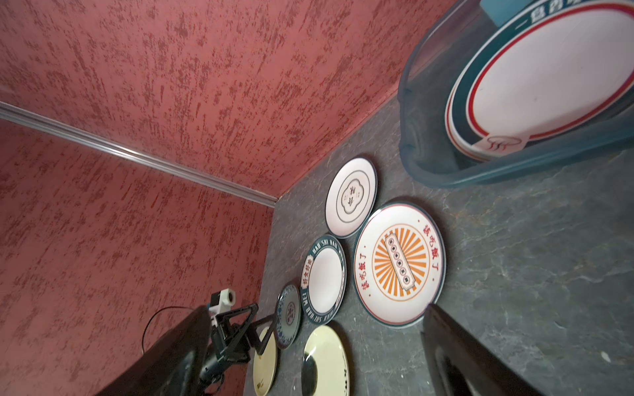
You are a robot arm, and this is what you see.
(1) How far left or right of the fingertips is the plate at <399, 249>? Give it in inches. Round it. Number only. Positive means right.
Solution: 6
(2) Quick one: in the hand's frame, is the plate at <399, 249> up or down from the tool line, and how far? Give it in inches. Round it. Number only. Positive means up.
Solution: -6
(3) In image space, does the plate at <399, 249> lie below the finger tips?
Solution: no
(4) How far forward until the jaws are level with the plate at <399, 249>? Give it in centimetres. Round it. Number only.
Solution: 22
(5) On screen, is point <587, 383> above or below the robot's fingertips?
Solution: below
